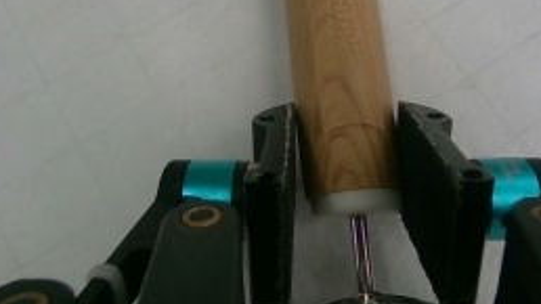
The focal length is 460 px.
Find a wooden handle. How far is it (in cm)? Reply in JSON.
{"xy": [338, 57], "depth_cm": 9.3}
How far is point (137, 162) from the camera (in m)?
0.115
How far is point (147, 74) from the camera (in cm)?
12.2
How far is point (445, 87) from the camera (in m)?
0.122
